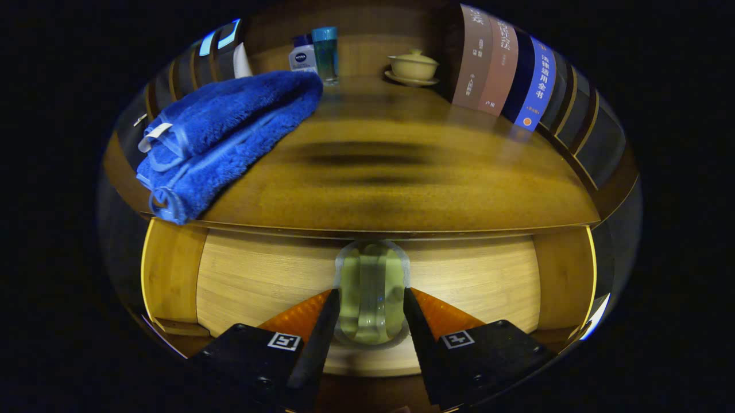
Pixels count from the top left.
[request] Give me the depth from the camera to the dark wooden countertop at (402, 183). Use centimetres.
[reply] 10.3 centimetres
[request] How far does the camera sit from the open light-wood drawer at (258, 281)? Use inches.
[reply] 6.4 inches
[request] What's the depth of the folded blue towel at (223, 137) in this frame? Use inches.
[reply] 3.3 inches
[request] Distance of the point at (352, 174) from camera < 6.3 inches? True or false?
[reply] true
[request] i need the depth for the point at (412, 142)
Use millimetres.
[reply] 126 millimetres
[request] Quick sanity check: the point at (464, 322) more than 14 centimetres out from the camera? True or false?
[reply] false
